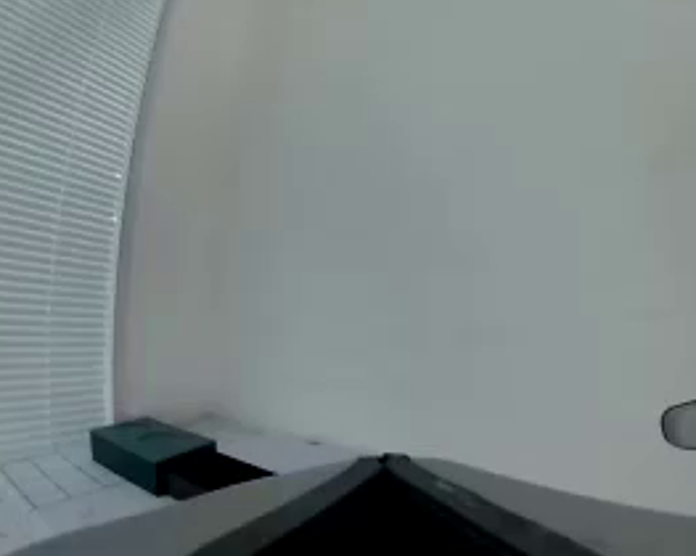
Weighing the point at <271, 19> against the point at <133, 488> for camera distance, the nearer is the point at <133, 488>.
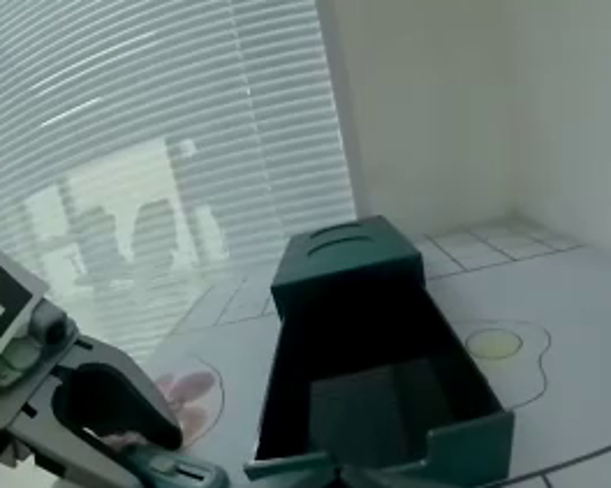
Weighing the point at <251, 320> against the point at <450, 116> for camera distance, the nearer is the point at <251, 320>.
